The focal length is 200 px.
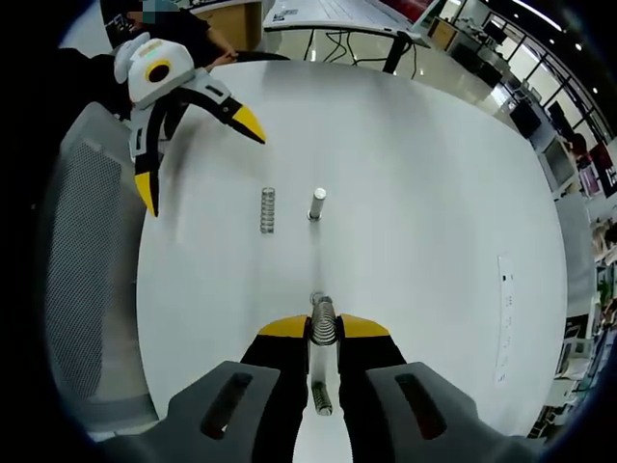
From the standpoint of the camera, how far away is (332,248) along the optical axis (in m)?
0.227

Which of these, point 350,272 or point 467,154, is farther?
point 467,154

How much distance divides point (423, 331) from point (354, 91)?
41.4 cm

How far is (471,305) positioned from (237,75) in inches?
23.31

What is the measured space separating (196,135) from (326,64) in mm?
323

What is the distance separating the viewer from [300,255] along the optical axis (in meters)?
0.221

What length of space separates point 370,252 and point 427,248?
0.084 meters

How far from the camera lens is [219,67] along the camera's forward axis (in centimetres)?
32.8

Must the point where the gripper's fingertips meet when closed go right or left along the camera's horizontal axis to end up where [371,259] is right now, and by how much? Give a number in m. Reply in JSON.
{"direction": "right", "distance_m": 0.059}

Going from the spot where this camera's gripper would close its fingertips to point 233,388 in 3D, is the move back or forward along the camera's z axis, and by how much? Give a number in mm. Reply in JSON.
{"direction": "back", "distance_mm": 81}

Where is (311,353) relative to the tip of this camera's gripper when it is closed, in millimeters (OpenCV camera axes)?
(-10, 73, 63)

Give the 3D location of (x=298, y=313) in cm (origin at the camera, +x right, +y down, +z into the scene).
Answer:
(-2.0, 9.1, 20.1)

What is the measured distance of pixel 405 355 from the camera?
19.5 cm

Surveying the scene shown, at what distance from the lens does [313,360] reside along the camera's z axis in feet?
0.610

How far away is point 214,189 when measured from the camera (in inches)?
9.22

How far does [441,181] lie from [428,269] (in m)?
0.147

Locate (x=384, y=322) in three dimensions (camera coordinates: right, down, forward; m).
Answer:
(0.076, 0.109, 0.206)

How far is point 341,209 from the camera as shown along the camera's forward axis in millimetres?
244

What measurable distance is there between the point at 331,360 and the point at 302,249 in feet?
0.424

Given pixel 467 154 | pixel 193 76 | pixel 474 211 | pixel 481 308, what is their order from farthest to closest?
pixel 467 154 → pixel 474 211 → pixel 481 308 → pixel 193 76

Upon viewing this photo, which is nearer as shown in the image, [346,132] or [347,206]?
[347,206]

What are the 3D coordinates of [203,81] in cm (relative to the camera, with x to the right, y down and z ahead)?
(-12.8, -16.5, 16.1)

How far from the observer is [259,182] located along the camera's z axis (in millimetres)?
243

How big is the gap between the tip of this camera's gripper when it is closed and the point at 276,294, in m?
0.093

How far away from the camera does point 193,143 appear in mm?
253

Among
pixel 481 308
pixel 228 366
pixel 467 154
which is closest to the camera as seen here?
pixel 228 366

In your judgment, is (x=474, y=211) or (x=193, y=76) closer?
(x=193, y=76)
